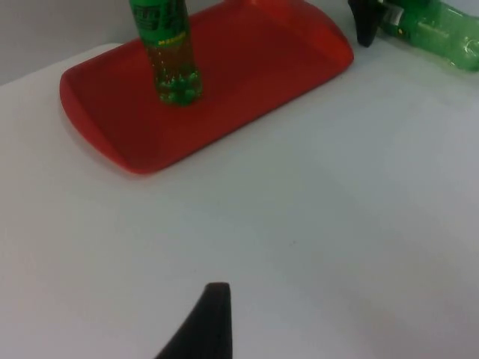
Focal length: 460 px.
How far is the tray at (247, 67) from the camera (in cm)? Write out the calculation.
Real size ~ 38.1 cm
Opposite edges: (81, 134), (332, 21)
Size in the image = sqrt((332 - 81)**2 + (134 - 21)**2) = 275 px
Distance = focal length * real size / size in the image = 460 * 38.1 / 275 = 63.7 cm
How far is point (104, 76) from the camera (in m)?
0.667
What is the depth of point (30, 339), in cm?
42.3
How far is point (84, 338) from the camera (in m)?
0.419
